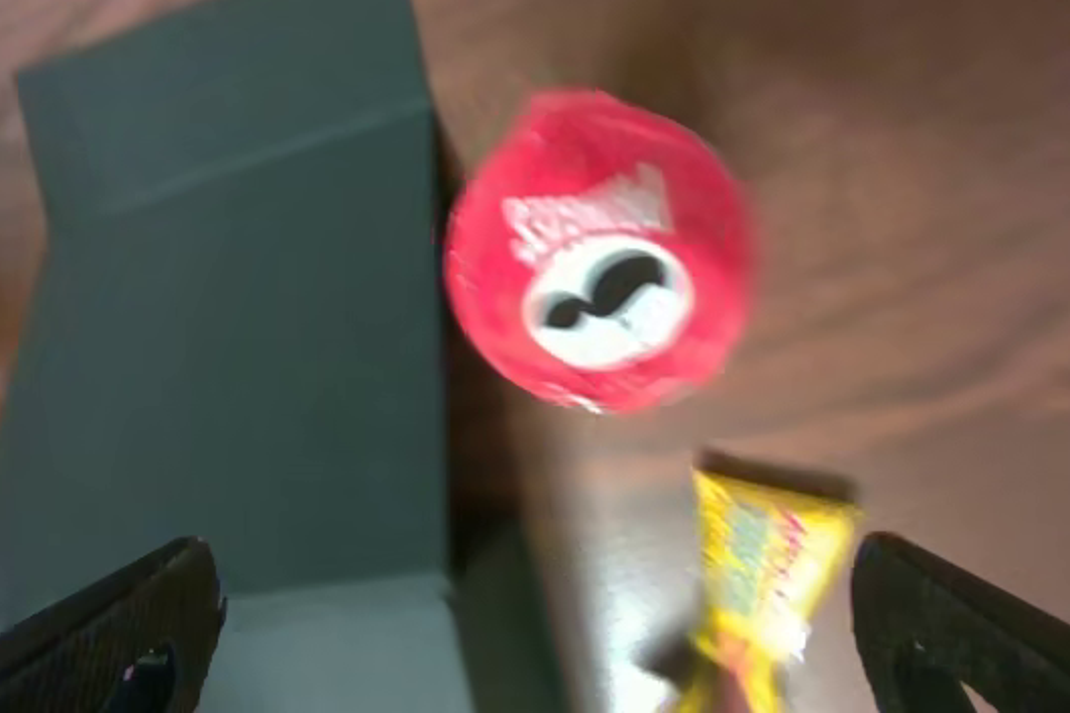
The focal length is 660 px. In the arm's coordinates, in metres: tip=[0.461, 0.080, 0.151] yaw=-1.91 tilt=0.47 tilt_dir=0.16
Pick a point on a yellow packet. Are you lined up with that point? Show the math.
Yellow packet: pixel (762, 572)
Going straight down, the gripper lands at: (627, 428)
Error right in the picture ≈ 0.047 m
Error up in the picture ≈ -0.044 m
Picture right, in the arm's axes = (cos(yaw), sin(yaw)) = (cos(-1.91), sin(-1.91)) = (-0.333, -0.943)
Picture up, in the arm's axes = (-sin(yaw), cos(yaw)) = (0.943, -0.333)
Move = error right × picture right + error up × picture up = 0.047 × (-0.333, -0.943) + (-0.044) × (0.943, -0.333) = (-0.057, -0.030) m
Target = tip + move = (0.461, 0.080) + (-0.057, -0.030) = (0.404, 0.050) m
Distance to move = √((-0.057)² + (-0.030)²) = 0.064 m
Lined up (within 0.02 m)? 0.064 ≥ 0.02, so no
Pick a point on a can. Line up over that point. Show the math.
Can: pixel (596, 249)
Going straight down, the gripper lands at: (627, 428)
Error right in the picture ≈ 0.001 m
Error up in the picture ≈ 0.057 m
Picture right, in the arm's axes = (cos(yaw), sin(yaw)) = (cos(-1.91), sin(-1.91)) = (-0.333, -0.943)
Picture up, in the arm's axes = (-sin(yaw), cos(yaw)) = (0.943, -0.333)
Move = error right × picture right + error up × picture up = 0.001 × (-0.333, -0.943) + 0.057 × (0.943, -0.333) = (0.053, -0.020) m
Target = tip + move = (0.461, 0.080) + (0.053, -0.020) = (0.514, 0.060) m
Distance to move = √(0.053² + (-0.020)²) = 0.057 m
Already lined up (within 0.02 m)? 0.057 ≥ 0.02, so no
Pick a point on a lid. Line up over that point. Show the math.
Lid: pixel (231, 308)
Going straight down, the gripper lands at: (627, 428)
Error right in the picture ≈ -0.148 m
Error up in the picture ≈ 0.045 m
Picture right, in the arm's axes = (cos(yaw), sin(yaw)) = (cos(-1.91), sin(-1.91)) = (-0.333, -0.943)
Picture up, in the arm's axes = (-sin(yaw), cos(yaw)) = (0.943, -0.333)
Move = error right × picture right + error up × picture up = -0.148 × (-0.333, -0.943) + 0.045 × (0.943, -0.333) = (0.092, 0.125) m
Target = tip + move = (0.461, 0.080) + (0.092, 0.125) = (0.553, 0.205) m
Distance to move = √(0.092² + 0.125²) = 0.155 m
Already lined up (within 0.02 m)? 0.155 ≥ 0.02, so no
